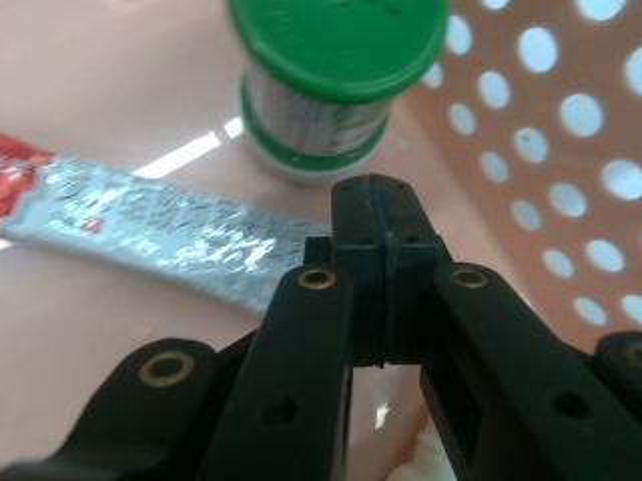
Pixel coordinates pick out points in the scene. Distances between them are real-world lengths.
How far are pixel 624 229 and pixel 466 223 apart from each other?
0.05 m

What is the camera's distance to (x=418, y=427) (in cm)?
11.9

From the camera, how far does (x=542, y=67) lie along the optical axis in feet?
0.27

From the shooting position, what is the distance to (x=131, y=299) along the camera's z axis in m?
0.12

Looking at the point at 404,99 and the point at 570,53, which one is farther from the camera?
the point at 404,99

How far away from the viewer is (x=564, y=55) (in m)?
0.08

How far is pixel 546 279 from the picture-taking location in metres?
0.12

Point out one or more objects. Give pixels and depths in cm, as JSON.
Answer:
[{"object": "foil tube", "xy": [109, 215], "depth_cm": 10.2}, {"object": "green-capped spool", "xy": [332, 81], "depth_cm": 7.3}]

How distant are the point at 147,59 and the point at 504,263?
0.390ft

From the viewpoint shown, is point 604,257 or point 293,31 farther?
point 604,257

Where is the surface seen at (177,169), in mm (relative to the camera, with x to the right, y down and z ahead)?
(-39, -20, 122)

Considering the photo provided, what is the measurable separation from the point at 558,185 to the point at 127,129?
11.1cm

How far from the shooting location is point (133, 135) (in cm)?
12.2

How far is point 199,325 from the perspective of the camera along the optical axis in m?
0.12

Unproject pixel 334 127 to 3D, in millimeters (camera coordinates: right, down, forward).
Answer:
(3, -23, 90)

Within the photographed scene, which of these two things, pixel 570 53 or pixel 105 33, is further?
pixel 105 33

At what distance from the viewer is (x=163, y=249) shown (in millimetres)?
104

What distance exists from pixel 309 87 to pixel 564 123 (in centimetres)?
5.2
